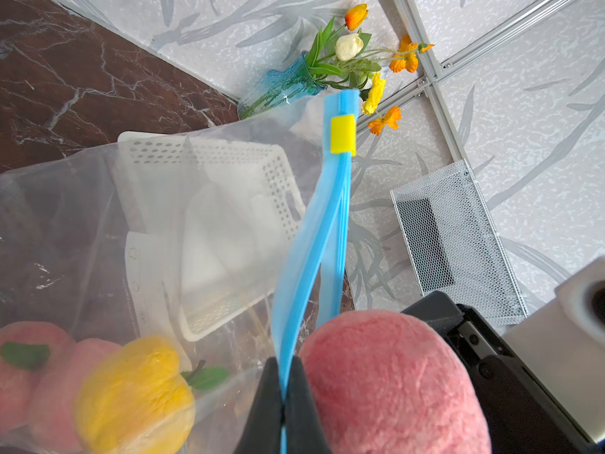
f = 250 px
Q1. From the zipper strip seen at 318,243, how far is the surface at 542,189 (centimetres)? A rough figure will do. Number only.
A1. 77

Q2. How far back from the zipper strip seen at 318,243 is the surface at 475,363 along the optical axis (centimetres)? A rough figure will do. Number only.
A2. 7

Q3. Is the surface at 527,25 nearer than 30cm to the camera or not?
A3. no

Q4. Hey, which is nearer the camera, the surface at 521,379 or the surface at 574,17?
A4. surface at 521,379

